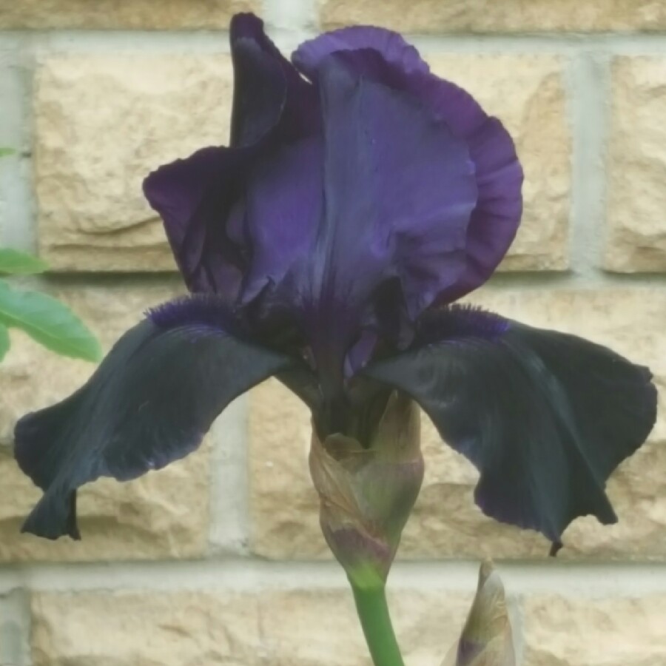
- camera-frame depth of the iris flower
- The iris flower sits about 429mm away.
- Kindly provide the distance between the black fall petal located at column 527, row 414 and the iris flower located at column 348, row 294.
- Roughly 54mm in a straight line.
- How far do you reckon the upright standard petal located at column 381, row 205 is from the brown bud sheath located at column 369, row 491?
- Around 72mm.
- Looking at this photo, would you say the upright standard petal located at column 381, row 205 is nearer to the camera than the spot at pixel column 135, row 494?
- Yes.
